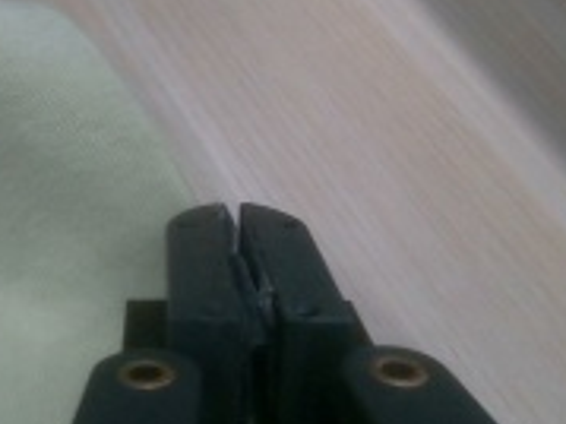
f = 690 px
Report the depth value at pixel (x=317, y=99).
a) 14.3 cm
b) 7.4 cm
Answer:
a) 14.3 cm
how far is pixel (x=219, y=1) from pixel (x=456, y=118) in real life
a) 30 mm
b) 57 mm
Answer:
b) 57 mm
